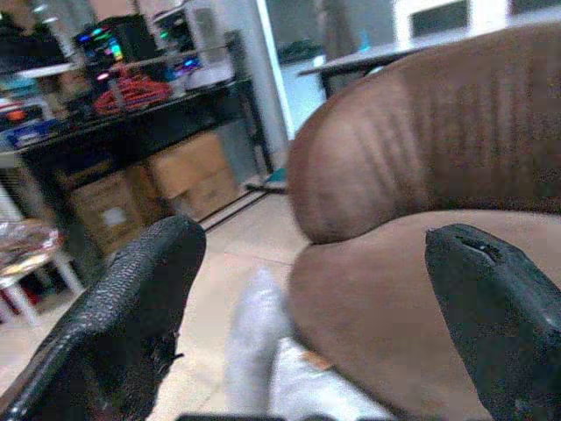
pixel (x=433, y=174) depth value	81cm
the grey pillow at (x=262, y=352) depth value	59cm
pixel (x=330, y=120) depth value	80cm
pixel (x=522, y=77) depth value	70cm
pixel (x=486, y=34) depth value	79cm
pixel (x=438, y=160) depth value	79cm
